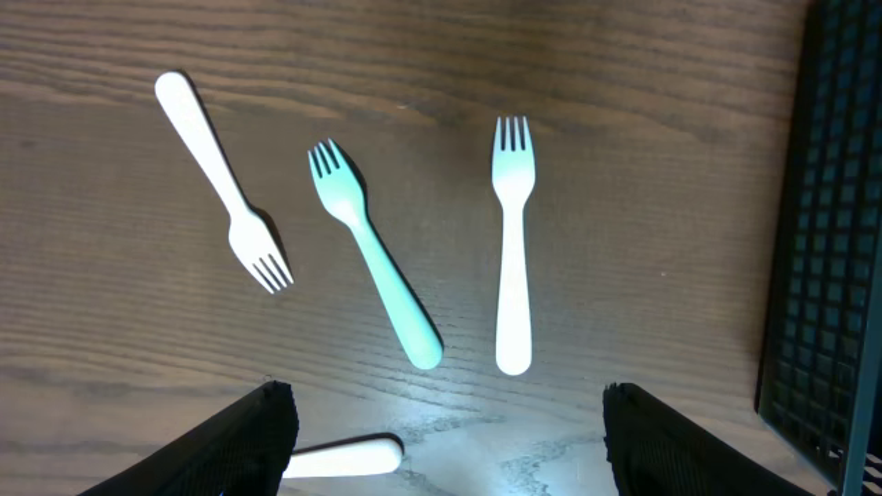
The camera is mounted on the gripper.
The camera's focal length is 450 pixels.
Query: Is the white handle at [175, 95] positioned less than 72 centimetres from the arm's fingertips? Write 1 for yes and 0 for no.
Result: 1
Query: I need to center on the white fork at [252, 243]. Shift left or right?
Result: left
Query: Along the gripper's pointing direction, would the white fork at [252, 243] lie beyond a 7.6 centimetres advance? Write 1 for yes and 0 for no.
Result: 1
